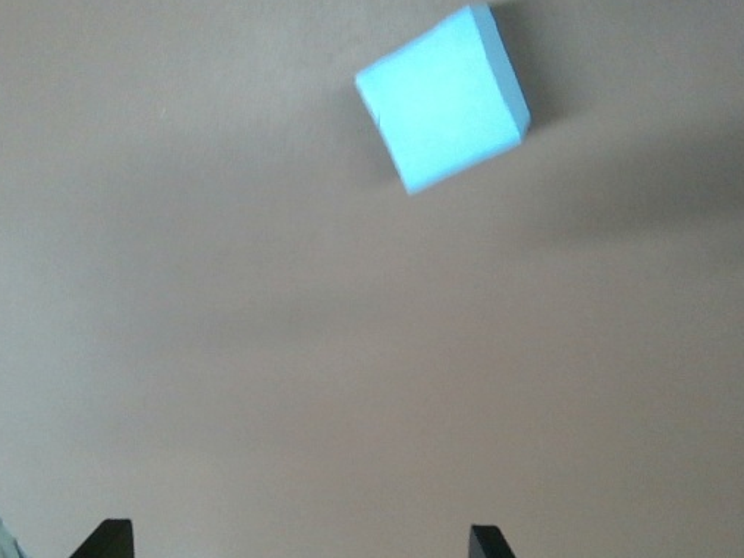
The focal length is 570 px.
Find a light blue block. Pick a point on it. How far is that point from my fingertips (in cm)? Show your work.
Where the fingertips would meet: pixel (302, 556), depth ≈ 16.4 cm
Light blue block: pixel (445, 103), depth ≈ 26.5 cm
Ahead = object depth − fingertip depth = 26.5 − 16.4 = 10.1 cm
Right of the fingertips ≈ 6.1 cm
Down from the fingertips ≈ -17.4 cm
Distance = √(ahead² + right² + down²) = √(10.1² + 6.1² + (-17.4)²) = 21.0 cm
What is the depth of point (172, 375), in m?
0.50
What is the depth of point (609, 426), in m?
0.38
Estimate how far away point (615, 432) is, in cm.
38.0
